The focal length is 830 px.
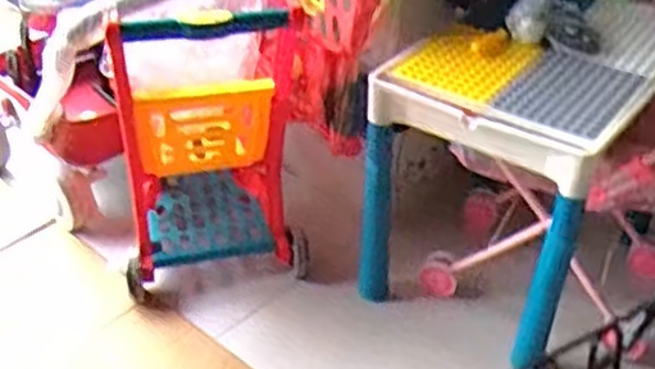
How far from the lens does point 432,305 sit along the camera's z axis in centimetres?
133.4

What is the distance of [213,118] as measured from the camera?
52.13 inches

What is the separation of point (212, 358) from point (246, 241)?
0.228 m

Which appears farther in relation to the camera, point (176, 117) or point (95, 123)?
point (95, 123)

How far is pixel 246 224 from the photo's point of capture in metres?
1.445

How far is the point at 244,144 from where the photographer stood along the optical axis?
139.2 cm

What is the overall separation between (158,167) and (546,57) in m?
0.612

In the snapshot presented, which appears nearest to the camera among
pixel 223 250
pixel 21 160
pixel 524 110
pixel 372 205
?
pixel 524 110

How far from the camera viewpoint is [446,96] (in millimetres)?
1093

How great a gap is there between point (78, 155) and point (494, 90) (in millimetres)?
799

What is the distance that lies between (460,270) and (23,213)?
866 millimetres

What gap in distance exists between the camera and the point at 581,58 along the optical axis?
1.173 metres

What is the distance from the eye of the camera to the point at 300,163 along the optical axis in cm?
150.7

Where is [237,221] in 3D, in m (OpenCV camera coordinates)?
(-0.158, 0.064, 1.453)

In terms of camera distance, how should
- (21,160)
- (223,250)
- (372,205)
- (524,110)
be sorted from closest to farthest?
(524,110), (372,205), (223,250), (21,160)

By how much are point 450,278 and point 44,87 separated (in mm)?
729

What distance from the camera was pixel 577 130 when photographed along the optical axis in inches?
42.66

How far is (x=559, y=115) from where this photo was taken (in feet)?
3.625

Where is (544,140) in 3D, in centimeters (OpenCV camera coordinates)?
(27.2, -5.6, 104.7)

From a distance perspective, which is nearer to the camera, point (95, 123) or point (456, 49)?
point (456, 49)

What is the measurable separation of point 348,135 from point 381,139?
117 mm

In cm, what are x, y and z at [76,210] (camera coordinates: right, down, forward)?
(-45.1, 4.7, 147.5)

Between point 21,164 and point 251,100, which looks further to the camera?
point 21,164
